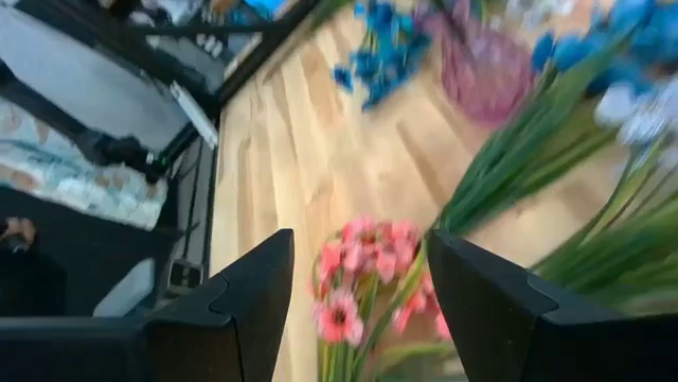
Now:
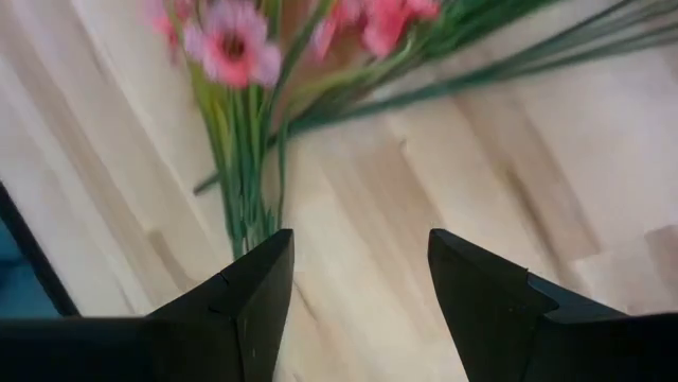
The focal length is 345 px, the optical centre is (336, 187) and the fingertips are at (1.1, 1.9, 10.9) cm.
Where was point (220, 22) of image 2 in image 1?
[336, 301]
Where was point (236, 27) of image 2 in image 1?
[344, 305]
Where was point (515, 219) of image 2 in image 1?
out of view
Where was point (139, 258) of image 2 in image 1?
out of view
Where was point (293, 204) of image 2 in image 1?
out of view
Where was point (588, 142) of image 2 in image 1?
out of view
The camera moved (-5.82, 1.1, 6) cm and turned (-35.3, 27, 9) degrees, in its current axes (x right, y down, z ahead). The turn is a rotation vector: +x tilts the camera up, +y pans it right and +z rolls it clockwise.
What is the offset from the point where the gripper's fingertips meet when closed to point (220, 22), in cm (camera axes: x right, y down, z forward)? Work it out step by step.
In image 1: (336, 301)
Lens distortion: small
Without the rotation = (336, 301) rotated by (35.3, -27, -9) degrees = (158, 92)
Shift in y = 92 - 22 = 70 px
Pixels from centre = 92 - 187 = -95 px
Depth = (focal length · move down - pixels from centre · move ahead) / shift = (345 · 1.1 - (-95) · 6) / 70 = (379.5 - (-570)) / 70 = 949.5 / 70 = 13.6 cm
Right of the camera = (x - centre x) · depth / focal length = (220 - 336) · 13.6 / 345 = -4.6 cm
Down from the camera = (y - centre y) · depth / focal length = (22 - 187) · 13.6 / 345 = -6.5 cm
Offset = (right, down, depth) - fingertips = (-4.6, -6.5, 13.6) - (1.1, 1.9, 10.9) = (-5.7, -8.4, 2.7) cm
Would the fingertips close on that exact spot? no
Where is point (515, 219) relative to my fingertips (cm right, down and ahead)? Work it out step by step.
In image 1: out of view, so can't triangulate
Estimated depth ≈ 17.2 cm
Right of the camera = (x - centre x) · depth / focal length = (515 - 336) · 17.2 / 345 = 8.9 cm
Down from the camera = (y - centre y) · depth / focal length = (219 - 187) · 17.2 / 345 = 1.6 cm
Offset = (right, down, depth) - fingertips = (8.9, 1.6, 17.2) - (1.1, 1.9, 10.9) = (7.8, -0.3, 6.3) cm
Would the fingertips close on that exact spot? no
